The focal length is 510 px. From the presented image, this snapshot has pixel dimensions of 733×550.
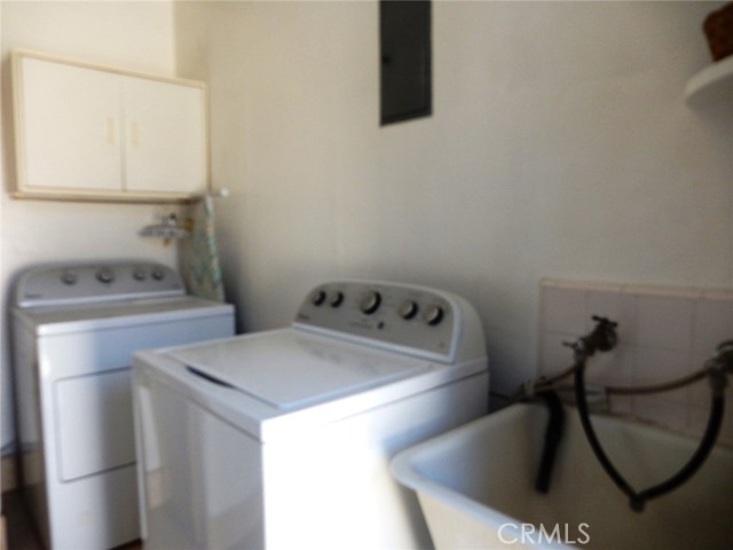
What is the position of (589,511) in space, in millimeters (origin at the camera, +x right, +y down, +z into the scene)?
(487, 517, 1109)

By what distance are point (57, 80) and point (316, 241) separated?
1229 millimetres

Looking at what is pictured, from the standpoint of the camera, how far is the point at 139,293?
2.31m

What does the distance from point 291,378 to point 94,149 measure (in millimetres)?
1616

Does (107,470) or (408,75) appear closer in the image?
(408,75)

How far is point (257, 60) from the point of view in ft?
6.98

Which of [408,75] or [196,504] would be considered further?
[408,75]

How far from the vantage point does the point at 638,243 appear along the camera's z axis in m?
1.11

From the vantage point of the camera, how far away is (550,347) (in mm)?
1257

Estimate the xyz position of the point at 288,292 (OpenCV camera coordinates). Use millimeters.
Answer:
(-317, 72, 2051)

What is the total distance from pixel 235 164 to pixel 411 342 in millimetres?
1403

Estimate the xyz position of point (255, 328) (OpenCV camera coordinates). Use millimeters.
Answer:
(-488, 235, 2244)

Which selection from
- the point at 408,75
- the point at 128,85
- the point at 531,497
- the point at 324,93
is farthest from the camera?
the point at 128,85

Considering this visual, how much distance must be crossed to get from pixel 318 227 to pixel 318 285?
0.34 metres

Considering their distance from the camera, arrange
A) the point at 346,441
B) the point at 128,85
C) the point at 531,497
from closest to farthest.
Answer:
the point at 346,441 → the point at 531,497 → the point at 128,85

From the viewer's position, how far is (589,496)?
1113mm

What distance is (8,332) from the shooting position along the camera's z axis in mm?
2195

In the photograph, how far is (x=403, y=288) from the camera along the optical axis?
139cm

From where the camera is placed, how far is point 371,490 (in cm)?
103

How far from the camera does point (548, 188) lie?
125cm

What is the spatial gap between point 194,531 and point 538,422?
0.82 meters

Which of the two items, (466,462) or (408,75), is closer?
(466,462)

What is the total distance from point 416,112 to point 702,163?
790 millimetres
